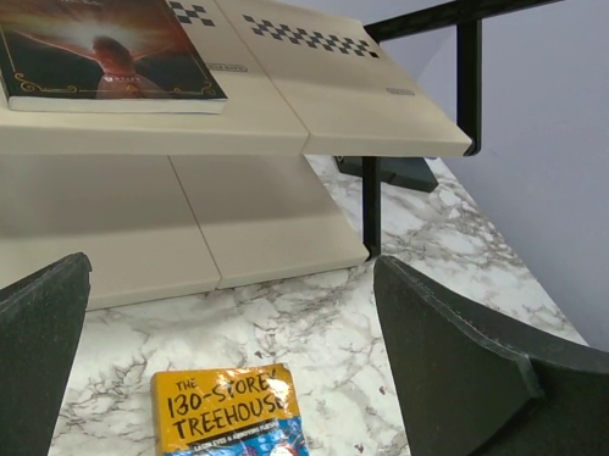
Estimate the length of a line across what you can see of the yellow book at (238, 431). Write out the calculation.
Actual size: about 13.1 cm
Endpoints: (156, 436), (301, 428)
Apparent size = sqrt((301 - 156)^2 + (436 - 428)^2) = 145 px
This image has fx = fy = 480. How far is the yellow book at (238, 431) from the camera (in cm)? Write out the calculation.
Distance = focal length * actual size / apparent size = 480 * 13.1 / 145 = 43.4 cm
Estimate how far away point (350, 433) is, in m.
0.487
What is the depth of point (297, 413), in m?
0.443
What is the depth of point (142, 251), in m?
0.502
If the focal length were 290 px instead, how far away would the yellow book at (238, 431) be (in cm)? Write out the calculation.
Distance = focal length * actual size / apparent size = 290 * 13.1 / 145 = 26.2 cm
